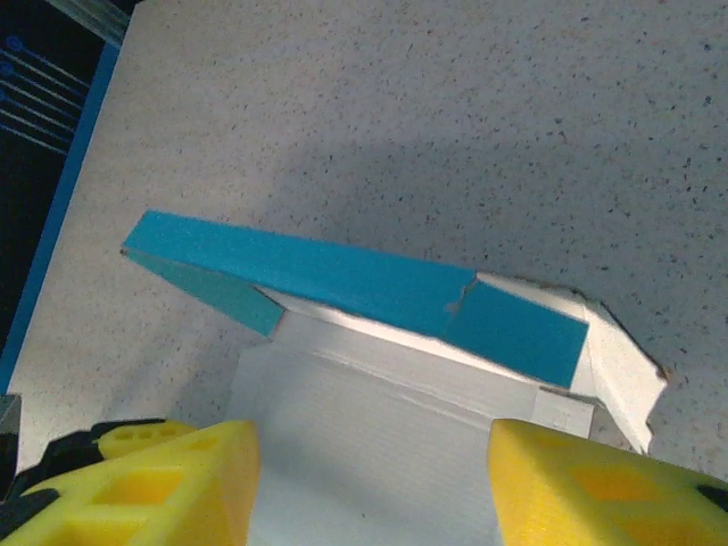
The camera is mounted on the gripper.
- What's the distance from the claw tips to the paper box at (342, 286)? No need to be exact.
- Around 7 cm.
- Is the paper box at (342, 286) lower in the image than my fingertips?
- No.
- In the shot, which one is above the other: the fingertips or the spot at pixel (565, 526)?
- The fingertips.
